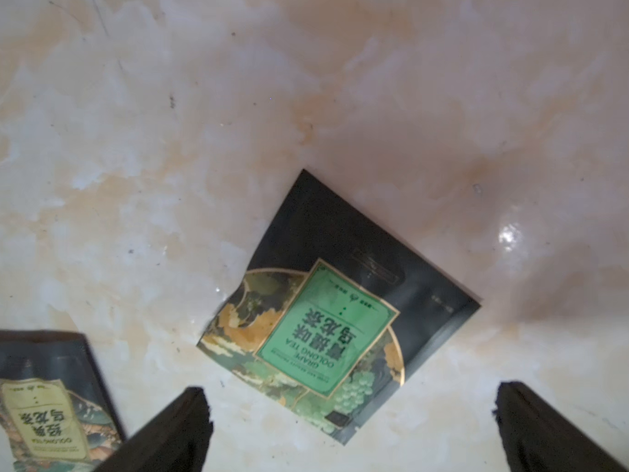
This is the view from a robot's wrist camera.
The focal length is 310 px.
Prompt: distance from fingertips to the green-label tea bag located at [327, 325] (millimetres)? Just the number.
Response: 38

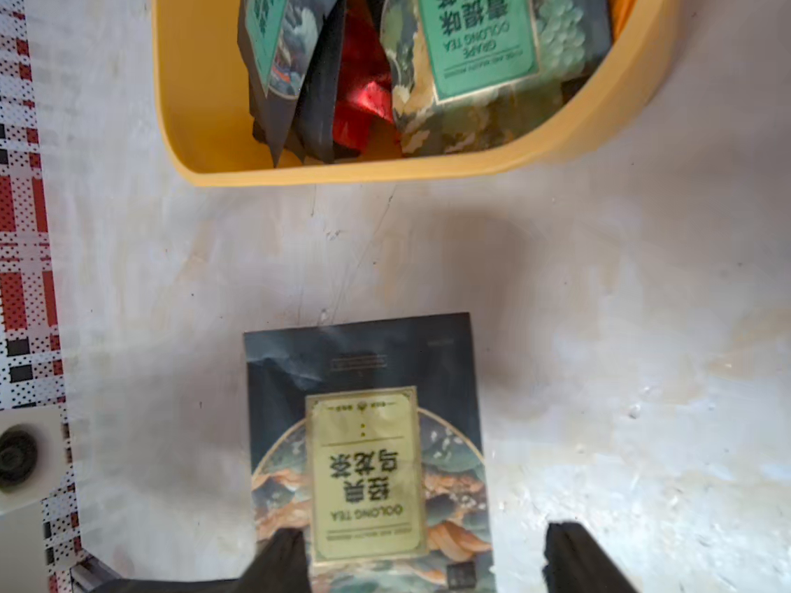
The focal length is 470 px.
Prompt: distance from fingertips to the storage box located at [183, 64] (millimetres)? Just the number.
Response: 260

